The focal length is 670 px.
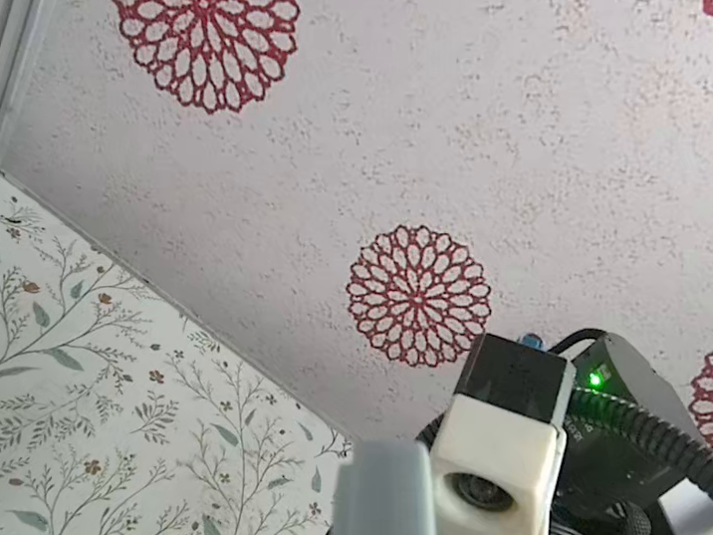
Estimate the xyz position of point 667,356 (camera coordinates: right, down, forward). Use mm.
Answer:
(345, 95, 731)

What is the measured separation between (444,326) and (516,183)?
18.2 centimetres

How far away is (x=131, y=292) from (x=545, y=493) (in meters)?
0.667

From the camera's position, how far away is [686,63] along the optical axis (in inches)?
24.43

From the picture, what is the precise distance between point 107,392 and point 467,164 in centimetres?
42.2

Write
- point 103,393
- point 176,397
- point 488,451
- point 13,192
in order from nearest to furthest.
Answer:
point 488,451 → point 103,393 → point 176,397 → point 13,192

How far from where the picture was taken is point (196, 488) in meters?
0.631

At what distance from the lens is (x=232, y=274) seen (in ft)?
2.752

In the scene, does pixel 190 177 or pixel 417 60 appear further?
pixel 190 177

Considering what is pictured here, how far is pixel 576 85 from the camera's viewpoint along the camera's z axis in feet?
2.140

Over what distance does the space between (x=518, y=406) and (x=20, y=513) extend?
1.602 feet

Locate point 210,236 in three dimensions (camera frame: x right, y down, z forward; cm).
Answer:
(-17.8, -3.1, 82.5)

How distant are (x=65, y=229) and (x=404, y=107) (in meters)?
0.406

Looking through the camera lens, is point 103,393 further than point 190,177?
No

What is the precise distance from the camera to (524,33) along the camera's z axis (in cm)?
64.8

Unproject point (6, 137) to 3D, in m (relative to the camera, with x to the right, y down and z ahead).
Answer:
(-0.428, -0.144, 0.845)

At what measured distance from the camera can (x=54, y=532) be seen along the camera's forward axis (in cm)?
53.0

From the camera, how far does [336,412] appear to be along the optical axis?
2.880 ft

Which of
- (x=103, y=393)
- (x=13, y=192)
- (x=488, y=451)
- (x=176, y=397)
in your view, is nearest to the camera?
(x=488, y=451)

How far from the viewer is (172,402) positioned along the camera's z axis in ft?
2.261

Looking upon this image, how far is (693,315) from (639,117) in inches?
8.32

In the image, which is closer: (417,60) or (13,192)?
(417,60)

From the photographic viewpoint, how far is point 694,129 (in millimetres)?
639
